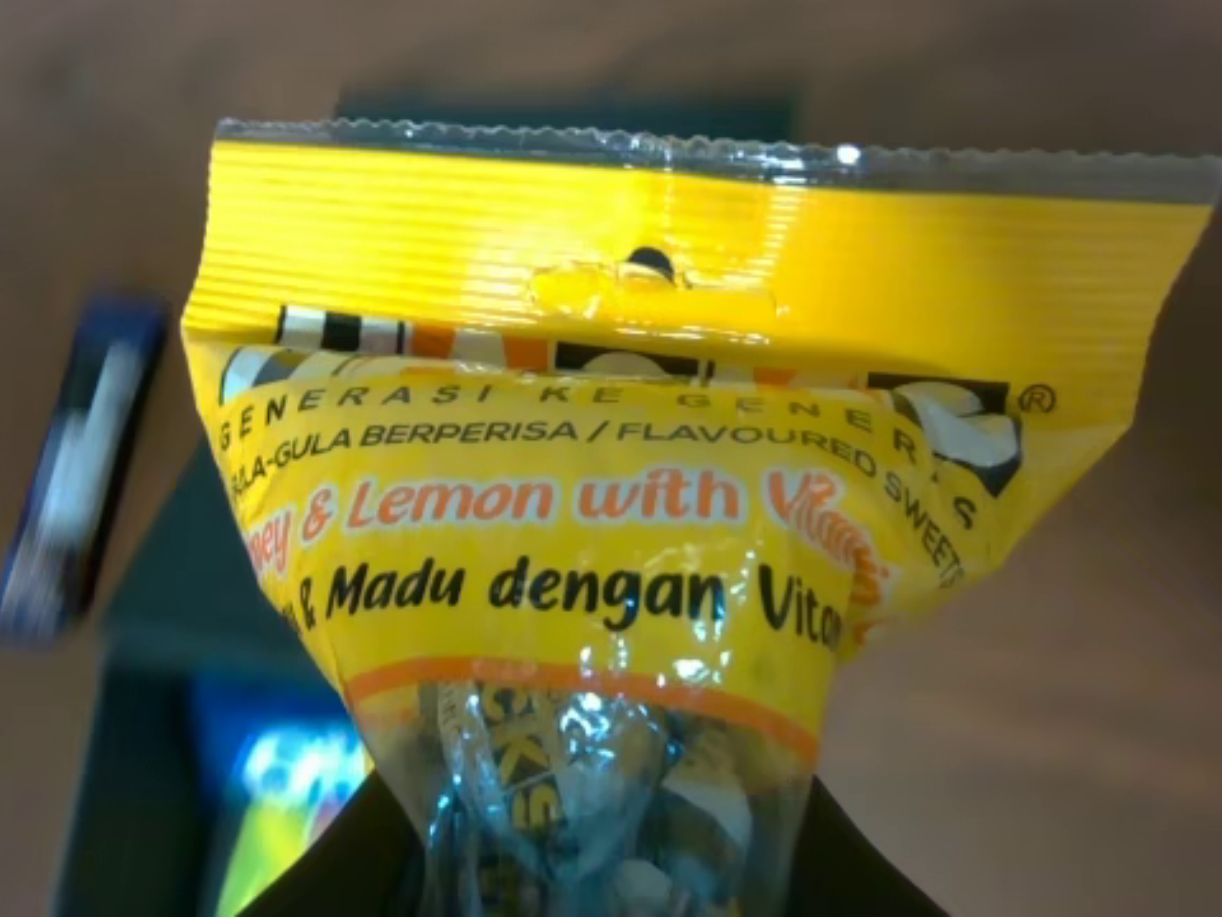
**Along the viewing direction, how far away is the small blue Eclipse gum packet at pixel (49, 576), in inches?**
13.0 inches, roughly.

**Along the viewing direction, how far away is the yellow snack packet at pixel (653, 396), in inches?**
3.4 inches, roughly.

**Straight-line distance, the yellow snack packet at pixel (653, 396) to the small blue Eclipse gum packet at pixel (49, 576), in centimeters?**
Just about 33.4 centimeters.

